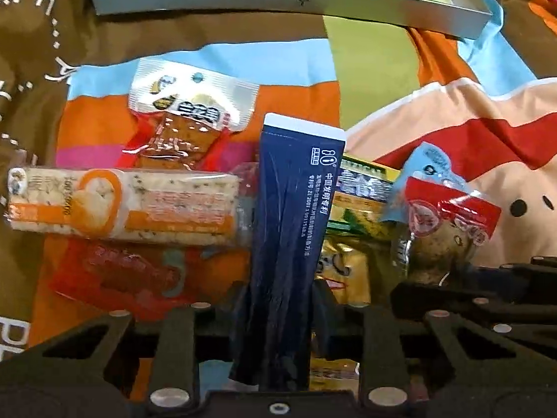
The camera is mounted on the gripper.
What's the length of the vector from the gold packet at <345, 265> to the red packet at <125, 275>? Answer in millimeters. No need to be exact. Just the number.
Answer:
121
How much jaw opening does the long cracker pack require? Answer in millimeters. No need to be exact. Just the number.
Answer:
36
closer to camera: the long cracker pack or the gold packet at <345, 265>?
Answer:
long cracker pack
